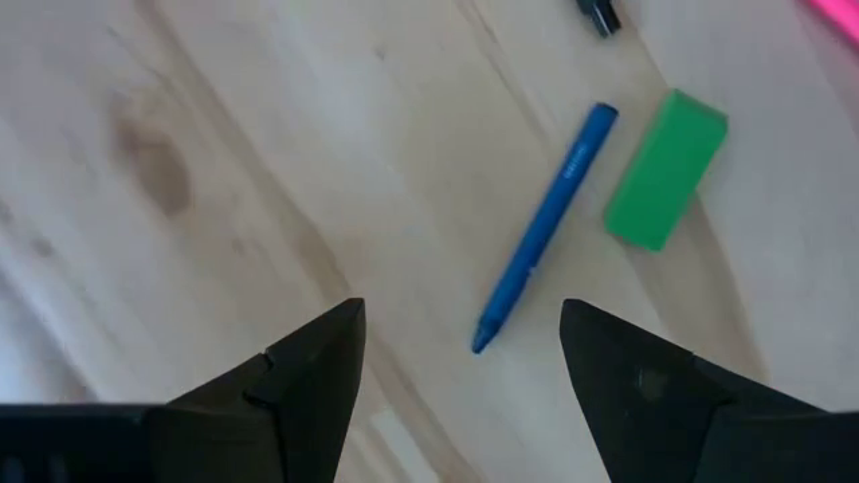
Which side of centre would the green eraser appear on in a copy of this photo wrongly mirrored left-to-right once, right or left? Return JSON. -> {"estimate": "left"}
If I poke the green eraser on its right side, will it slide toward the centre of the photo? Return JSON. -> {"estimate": "yes"}
